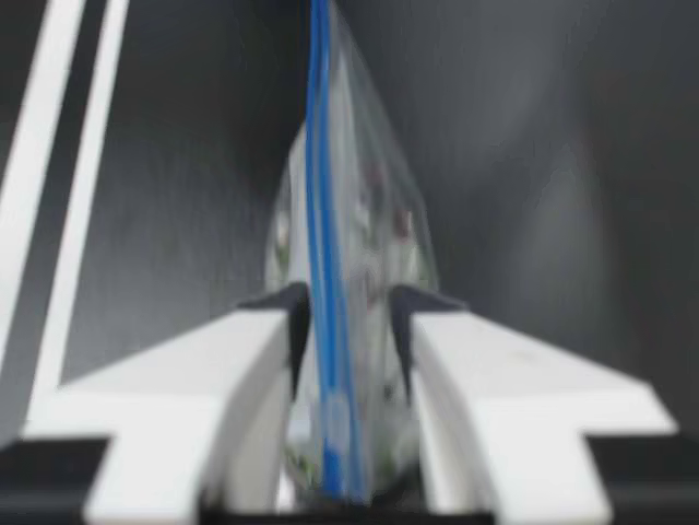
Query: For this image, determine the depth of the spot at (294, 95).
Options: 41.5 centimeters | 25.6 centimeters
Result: 41.5 centimeters
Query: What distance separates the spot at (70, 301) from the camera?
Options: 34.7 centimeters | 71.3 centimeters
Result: 34.7 centimeters
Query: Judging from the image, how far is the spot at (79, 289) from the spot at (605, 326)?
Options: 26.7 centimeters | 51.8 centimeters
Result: 26.7 centimeters
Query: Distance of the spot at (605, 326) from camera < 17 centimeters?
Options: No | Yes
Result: No
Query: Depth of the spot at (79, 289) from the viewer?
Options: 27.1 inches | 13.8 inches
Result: 13.8 inches
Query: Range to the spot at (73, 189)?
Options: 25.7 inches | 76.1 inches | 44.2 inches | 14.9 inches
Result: 14.9 inches
